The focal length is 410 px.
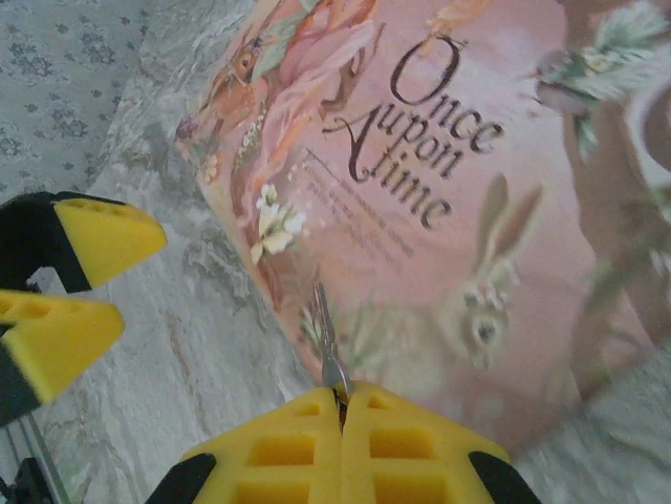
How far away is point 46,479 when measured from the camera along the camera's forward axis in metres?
0.437

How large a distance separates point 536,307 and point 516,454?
0.037 m

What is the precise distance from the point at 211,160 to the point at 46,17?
497mm

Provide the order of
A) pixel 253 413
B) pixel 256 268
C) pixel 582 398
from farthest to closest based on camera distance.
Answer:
pixel 253 413, pixel 256 268, pixel 582 398

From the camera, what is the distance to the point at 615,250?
9.8 centimetres

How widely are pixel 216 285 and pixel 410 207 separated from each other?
0.239m

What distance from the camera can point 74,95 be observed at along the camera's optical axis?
1.846 feet

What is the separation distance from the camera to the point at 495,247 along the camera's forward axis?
0.379ft

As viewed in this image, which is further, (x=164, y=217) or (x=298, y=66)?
(x=164, y=217)

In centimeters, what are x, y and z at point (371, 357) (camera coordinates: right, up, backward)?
(1.1, -3.4, -13.2)

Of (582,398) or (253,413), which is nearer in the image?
(582,398)

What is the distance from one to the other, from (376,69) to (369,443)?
0.445 ft

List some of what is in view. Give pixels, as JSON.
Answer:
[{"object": "thin silver key", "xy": [327, 352]}]

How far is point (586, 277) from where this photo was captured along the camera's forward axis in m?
0.100

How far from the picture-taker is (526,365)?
103 mm

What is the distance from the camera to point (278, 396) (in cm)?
26.7

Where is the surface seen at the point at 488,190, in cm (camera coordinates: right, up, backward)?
(4.4, 1.8, -12.0)

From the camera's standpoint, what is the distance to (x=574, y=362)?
0.098 meters
